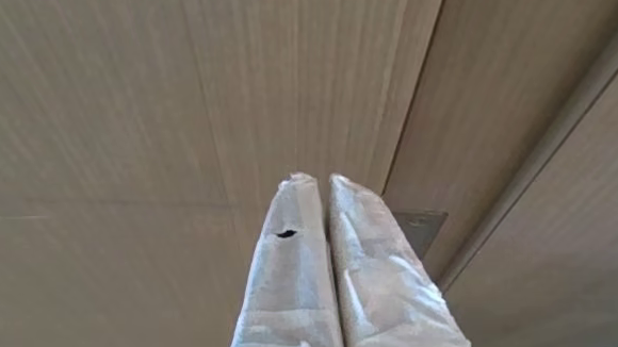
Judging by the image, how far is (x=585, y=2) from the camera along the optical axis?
0.232 meters

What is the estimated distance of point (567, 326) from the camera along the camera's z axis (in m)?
0.546

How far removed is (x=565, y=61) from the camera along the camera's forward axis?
0.849 feet

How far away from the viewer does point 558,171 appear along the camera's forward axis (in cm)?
31.7

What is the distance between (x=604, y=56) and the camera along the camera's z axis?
25.3 centimetres

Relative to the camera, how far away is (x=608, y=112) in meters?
0.274

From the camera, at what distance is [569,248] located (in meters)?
0.402

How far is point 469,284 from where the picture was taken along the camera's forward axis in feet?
1.521

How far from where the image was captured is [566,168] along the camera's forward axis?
0.315m
